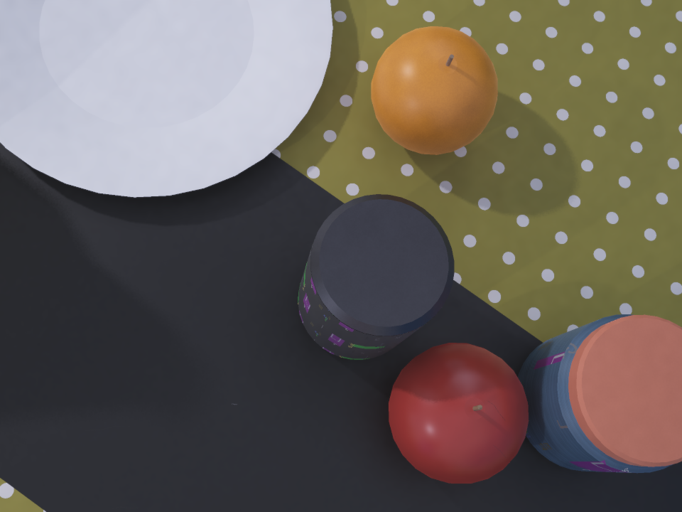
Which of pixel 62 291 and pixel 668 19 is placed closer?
pixel 62 291

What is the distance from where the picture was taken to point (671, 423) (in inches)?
16.69

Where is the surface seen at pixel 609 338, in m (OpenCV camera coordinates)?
(0.140, 0.043, 0.431)

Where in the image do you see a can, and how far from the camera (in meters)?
(374, 276), 0.413 meters

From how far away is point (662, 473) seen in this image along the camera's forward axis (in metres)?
0.517

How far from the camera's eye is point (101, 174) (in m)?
0.506

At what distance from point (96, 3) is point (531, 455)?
0.405m

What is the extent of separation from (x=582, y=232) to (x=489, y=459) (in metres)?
0.184

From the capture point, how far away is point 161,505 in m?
0.479

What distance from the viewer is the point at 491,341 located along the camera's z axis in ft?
1.722

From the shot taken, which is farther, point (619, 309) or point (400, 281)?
point (619, 309)

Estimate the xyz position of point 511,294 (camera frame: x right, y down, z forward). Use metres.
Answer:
(0.110, 0.025, 0.534)

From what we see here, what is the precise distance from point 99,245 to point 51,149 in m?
0.065

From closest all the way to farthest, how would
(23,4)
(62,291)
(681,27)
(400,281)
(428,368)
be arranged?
(400,281), (428,368), (62,291), (23,4), (681,27)

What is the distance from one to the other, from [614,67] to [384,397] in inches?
11.26

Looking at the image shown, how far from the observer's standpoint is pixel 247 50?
0.550m

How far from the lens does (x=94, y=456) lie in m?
0.482

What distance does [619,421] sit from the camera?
1.381ft
